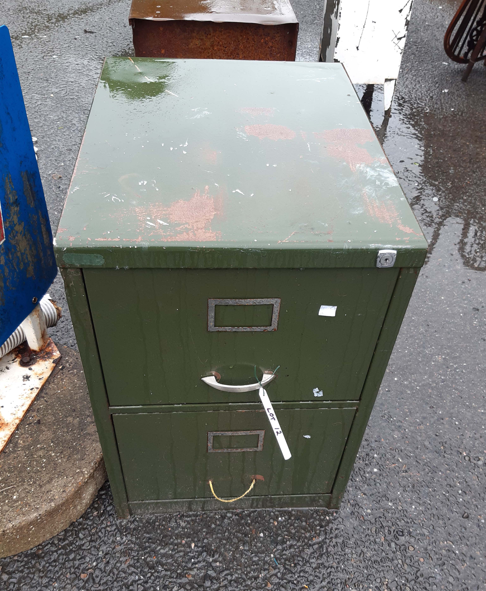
> Depth reading at the yellow string loop at (231, 499)?
51.1 in
> From the camera, how far is the top drawer at (190, 351)?
39.8 in
> Who's closer to the camera, the spot at (283, 280) or the white auction tag at (275, 424)?
the spot at (283, 280)
> How far into the scene is the spot at (235, 168), counting from the camera?
40.2 in
> What distance separates the spot at (446, 393) from the camera?
63.5 in
